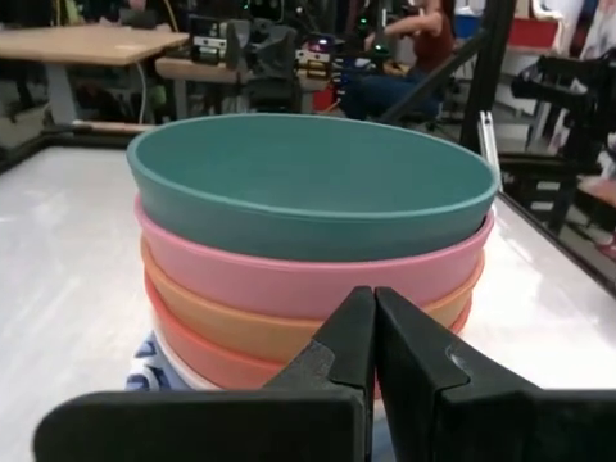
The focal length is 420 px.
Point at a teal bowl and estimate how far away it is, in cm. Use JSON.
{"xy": [282, 186], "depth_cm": 23.1}
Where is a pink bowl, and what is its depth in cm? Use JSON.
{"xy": [273, 288], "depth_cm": 12.0}
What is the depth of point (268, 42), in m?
0.50
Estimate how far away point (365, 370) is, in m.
0.07
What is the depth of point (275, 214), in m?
0.11
